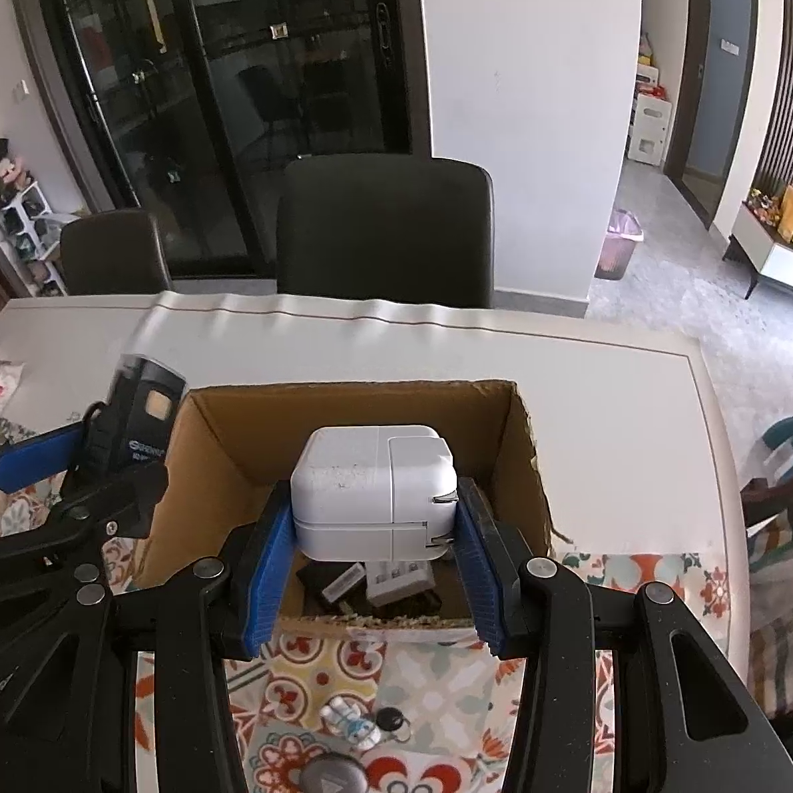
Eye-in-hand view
**Give your best guess for how wide the white power adapter at pixel (x=375, y=494) is. Tell me briefly.**
Around 1.7 in across.

**Tell me how far into the scene the open cardboard box at pixel (x=528, y=434) sits, measured from the camera. Tell me briefly.**
The depth is 8.8 in.

